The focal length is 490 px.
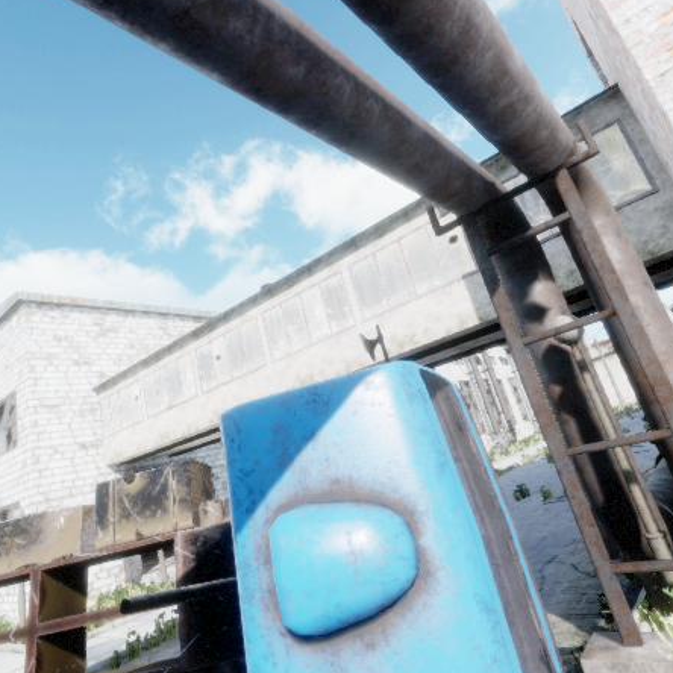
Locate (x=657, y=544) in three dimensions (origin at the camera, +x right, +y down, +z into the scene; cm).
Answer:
(289, 186, 478)

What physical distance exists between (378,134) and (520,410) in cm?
6121

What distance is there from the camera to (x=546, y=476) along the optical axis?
21.5 meters

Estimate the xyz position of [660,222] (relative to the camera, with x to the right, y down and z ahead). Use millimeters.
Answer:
(5316, -1939, 8260)

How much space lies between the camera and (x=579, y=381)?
5.56m

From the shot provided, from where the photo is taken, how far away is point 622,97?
338 inches

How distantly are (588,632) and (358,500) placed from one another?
452 cm

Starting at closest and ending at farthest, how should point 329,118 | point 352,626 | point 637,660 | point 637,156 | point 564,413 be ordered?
1. point 329,118
2. point 352,626
3. point 637,660
4. point 564,413
5. point 637,156

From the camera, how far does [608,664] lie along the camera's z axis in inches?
172

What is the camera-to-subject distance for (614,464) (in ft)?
17.6

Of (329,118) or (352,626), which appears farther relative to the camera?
(352,626)

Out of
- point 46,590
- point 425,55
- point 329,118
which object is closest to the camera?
point 425,55

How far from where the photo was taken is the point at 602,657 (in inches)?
175

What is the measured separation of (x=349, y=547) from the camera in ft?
11.3

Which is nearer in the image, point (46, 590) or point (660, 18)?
point (660, 18)

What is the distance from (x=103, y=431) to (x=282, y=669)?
1767cm

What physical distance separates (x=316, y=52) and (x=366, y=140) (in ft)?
2.80

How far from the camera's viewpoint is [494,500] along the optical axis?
4621 millimetres

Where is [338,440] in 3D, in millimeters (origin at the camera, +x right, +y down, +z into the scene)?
(1, 813, 3988)

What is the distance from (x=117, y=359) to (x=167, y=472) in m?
15.5

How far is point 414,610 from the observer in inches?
138

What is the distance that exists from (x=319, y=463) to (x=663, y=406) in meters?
2.97

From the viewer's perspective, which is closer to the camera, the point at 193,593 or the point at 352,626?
the point at 352,626
